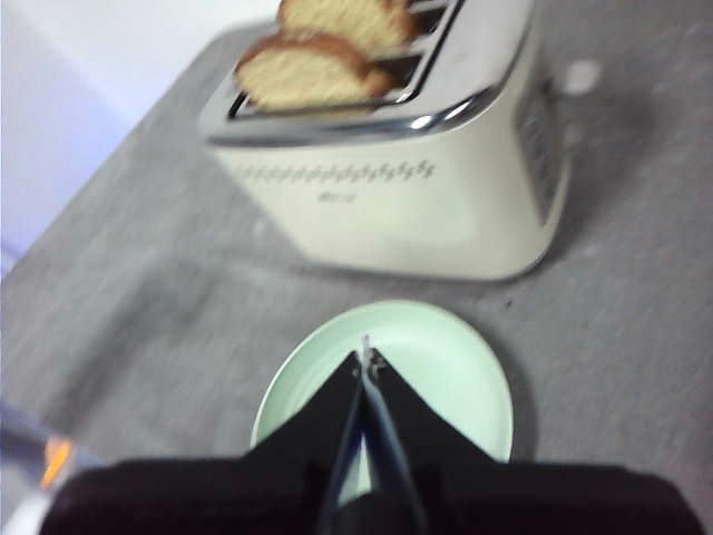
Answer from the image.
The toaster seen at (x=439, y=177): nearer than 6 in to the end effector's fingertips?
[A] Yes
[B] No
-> [B]
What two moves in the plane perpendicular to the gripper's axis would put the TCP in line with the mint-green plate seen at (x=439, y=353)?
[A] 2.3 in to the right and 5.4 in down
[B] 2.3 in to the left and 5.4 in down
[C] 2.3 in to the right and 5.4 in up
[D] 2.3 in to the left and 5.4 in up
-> [A]
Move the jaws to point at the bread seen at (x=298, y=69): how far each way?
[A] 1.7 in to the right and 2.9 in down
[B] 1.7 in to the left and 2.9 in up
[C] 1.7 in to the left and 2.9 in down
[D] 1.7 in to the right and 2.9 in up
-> [B]
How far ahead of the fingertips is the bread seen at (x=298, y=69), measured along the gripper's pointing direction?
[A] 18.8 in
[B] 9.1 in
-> [B]
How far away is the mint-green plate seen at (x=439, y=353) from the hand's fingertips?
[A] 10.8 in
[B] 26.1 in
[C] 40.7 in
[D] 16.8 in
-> [A]
